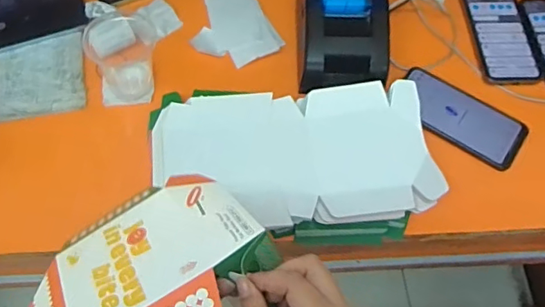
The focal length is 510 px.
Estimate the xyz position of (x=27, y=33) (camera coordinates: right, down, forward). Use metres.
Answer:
(-0.358, -0.176, 0.709)

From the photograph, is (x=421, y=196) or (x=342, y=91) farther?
(x=342, y=91)

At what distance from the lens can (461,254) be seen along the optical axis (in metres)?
1.267

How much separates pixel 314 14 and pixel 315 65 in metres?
0.064

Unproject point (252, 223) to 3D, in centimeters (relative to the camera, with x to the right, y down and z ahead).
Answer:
(-1.5, 5.3, 37.8)

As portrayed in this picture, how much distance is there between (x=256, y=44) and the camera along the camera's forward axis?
2.379ft

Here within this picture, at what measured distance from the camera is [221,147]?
2.054ft

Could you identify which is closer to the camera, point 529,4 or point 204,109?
point 204,109

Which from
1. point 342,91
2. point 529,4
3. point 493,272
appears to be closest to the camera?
point 342,91

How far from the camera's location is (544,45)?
0.767 metres

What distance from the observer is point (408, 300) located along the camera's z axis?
1405 mm

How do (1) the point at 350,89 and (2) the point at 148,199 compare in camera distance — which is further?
(1) the point at 350,89

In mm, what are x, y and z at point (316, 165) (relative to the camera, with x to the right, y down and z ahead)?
(52, 15, 631)

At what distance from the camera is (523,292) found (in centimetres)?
144.0

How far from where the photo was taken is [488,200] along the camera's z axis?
0.663m

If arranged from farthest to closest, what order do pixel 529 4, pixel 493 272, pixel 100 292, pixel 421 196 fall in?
pixel 493 272 > pixel 529 4 > pixel 421 196 > pixel 100 292

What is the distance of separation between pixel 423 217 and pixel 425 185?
0.065 m

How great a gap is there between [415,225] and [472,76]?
23.7cm

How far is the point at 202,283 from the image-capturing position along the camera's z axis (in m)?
0.340

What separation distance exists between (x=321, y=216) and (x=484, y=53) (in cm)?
35.7

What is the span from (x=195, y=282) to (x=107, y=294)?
0.069m

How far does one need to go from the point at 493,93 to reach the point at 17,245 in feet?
2.261

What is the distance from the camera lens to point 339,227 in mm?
610
